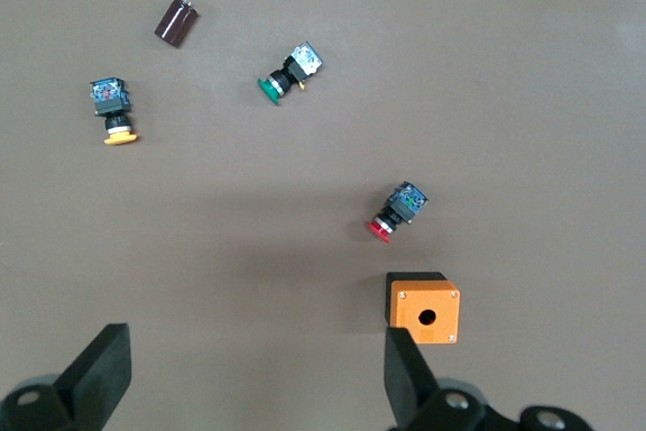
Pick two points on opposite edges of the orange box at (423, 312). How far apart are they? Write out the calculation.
Real span ≈ 9.1 cm
Edges: (423, 272), (423, 342)
Span in the image = 342 - 272 = 70 px
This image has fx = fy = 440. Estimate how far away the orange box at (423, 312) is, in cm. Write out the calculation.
Distance from the camera = focal length × real span / span in the image = 440 × 9.1 / 70 = 57.2 cm
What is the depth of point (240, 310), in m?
0.600
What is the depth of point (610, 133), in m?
0.560
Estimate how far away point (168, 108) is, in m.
0.557
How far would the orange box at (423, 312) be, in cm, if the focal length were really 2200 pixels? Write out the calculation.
Distance from the camera = focal length × real span / span in the image = 2200 × 9.1 / 70 = 286.0 cm
